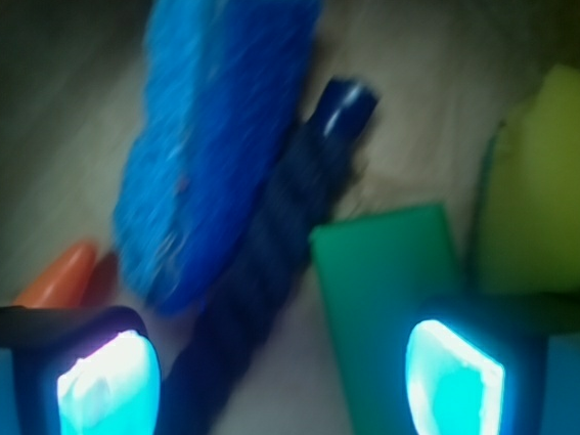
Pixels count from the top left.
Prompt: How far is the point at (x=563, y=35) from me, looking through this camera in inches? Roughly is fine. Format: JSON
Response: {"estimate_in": 3}

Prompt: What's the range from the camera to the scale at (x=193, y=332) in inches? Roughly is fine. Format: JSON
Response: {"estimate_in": null}

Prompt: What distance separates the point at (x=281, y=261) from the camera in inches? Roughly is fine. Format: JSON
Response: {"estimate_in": 3}

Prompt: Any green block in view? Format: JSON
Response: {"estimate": true}

